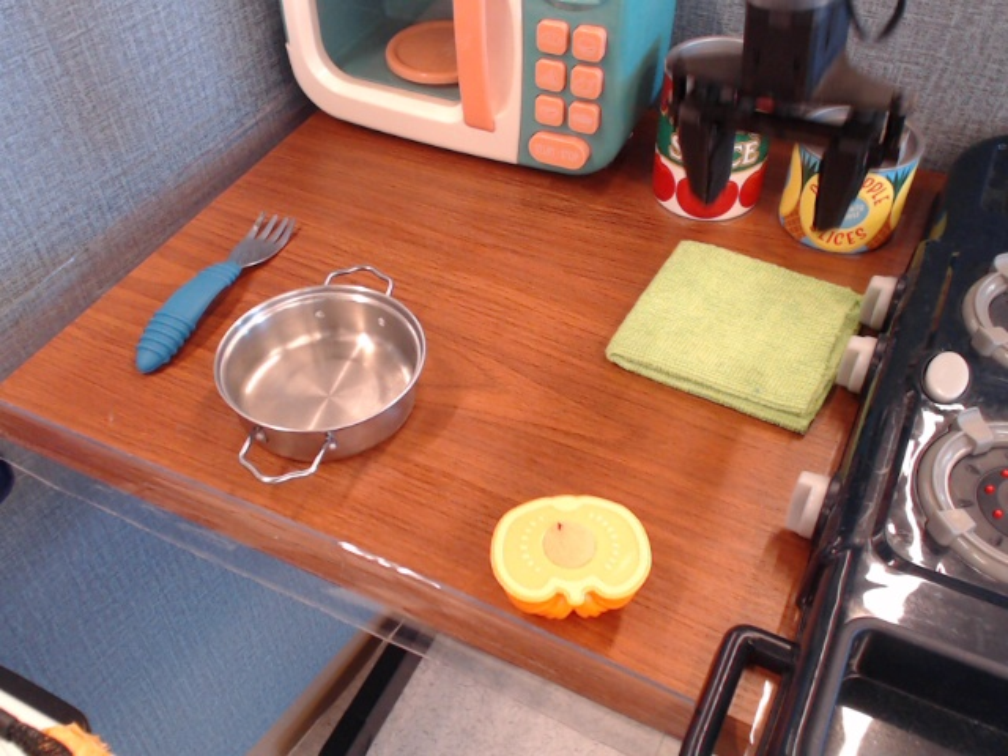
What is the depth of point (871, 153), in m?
0.391
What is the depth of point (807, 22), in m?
0.362
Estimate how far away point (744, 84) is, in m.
0.395
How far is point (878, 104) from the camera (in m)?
0.376
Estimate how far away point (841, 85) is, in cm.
38.9
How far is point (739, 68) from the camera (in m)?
0.408
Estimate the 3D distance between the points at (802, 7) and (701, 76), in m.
0.061
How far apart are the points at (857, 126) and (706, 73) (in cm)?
6.7
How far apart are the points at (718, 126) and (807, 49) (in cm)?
6.1
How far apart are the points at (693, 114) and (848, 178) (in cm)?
7.1
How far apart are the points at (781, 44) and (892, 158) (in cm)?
6.5
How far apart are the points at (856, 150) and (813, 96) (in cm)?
2.8
